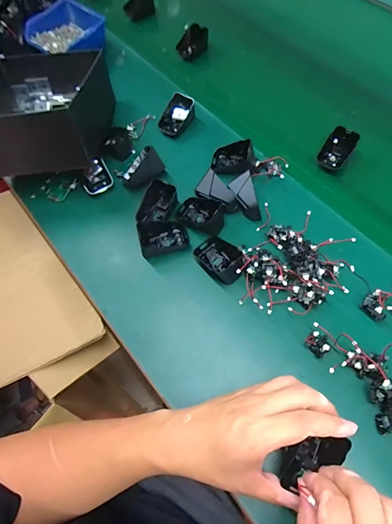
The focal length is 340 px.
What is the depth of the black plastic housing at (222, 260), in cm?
46.8
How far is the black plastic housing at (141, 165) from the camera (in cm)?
54.9
